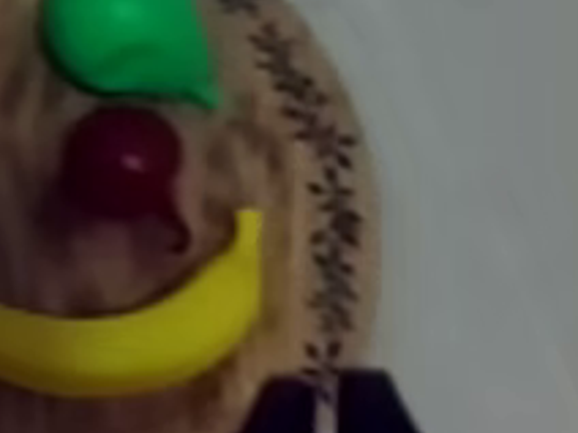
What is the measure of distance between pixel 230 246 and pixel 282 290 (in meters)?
0.032

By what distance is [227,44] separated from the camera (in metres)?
0.475

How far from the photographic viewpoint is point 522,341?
0.501 metres

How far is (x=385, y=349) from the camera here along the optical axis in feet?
1.560

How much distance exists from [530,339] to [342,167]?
0.126 m

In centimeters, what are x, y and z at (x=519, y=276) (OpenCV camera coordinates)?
(11.2, 3.0, 50.9)

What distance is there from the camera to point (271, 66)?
48.0 cm

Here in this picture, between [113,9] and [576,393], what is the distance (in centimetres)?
28.7

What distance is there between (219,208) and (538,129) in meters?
0.179

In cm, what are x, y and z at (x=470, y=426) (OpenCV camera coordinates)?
(8.3, 9.8, 48.2)

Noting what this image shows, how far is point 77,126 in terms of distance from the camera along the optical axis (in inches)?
16.75

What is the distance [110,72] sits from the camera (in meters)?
0.421

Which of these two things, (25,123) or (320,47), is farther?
(320,47)

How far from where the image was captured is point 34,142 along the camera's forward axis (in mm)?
440

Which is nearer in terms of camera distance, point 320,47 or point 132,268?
point 132,268

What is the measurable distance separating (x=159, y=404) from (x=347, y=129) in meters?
0.153

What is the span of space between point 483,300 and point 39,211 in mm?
211

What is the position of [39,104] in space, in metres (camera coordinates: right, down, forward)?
(-0.107, -0.047, 0.444)

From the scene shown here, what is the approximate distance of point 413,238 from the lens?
0.494 metres

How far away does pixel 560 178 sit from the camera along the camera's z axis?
0.531 m
